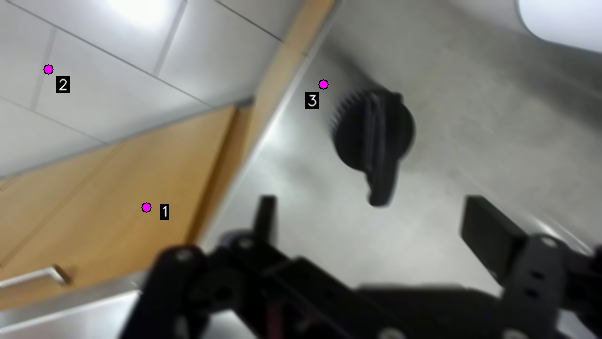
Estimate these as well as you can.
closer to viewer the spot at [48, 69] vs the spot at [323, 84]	The spot at [323, 84].
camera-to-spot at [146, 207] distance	604 mm.
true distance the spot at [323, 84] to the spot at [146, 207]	450 mm.
